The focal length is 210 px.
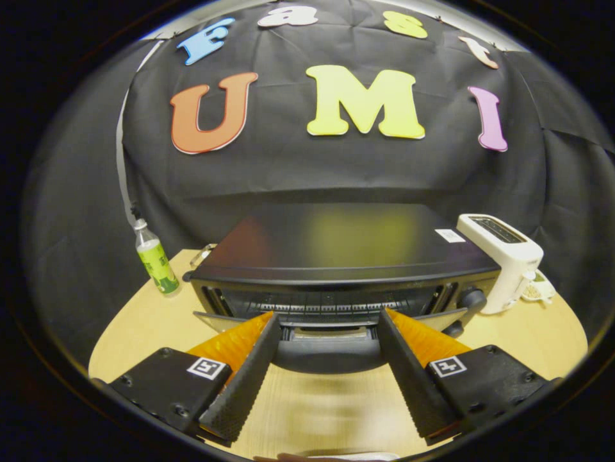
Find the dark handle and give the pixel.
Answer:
(330, 356)

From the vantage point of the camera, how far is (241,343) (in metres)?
0.099

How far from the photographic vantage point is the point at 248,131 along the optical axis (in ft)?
1.675

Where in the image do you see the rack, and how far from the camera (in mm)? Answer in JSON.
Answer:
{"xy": [323, 307], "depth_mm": 311}

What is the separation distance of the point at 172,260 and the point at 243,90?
63.4cm

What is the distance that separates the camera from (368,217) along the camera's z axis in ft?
0.938

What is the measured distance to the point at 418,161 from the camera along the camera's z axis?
49.6 centimetres

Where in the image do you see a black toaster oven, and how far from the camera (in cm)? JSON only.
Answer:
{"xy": [336, 246], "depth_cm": 21.2}

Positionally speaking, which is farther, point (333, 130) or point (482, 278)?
point (333, 130)

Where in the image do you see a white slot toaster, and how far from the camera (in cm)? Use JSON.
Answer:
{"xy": [503, 256], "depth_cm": 21.6}

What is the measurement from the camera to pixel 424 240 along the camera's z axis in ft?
0.683

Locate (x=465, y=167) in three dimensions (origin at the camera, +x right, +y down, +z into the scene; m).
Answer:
(0.474, -0.232, 0.481)

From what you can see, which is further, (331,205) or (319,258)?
(331,205)

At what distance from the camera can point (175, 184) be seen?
0.567 metres

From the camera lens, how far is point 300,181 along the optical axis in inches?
21.40

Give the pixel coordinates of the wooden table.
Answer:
(529, 333)

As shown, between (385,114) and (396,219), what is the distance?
0.422m

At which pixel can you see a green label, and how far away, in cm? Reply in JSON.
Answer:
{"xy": [156, 260], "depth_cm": 35.9}

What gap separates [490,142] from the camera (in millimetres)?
426

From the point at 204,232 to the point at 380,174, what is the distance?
0.564m

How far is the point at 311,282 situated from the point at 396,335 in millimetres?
83

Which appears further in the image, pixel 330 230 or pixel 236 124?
pixel 236 124

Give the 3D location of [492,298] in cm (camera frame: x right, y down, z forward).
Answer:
(32.1, 13.4, 24.1)
